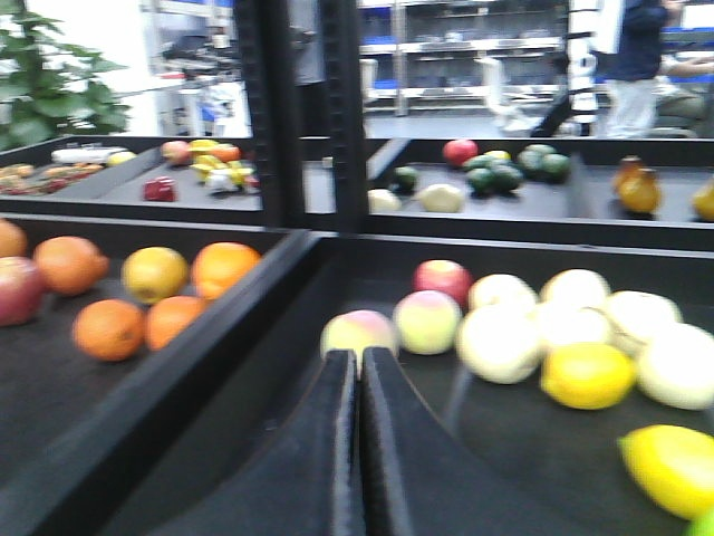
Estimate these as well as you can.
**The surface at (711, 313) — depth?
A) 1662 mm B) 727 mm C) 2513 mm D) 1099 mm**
B

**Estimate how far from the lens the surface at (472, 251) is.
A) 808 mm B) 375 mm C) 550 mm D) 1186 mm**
A

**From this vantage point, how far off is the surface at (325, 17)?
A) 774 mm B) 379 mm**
A

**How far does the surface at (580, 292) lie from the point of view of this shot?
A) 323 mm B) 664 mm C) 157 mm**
B

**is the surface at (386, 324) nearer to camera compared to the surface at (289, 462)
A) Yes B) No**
B

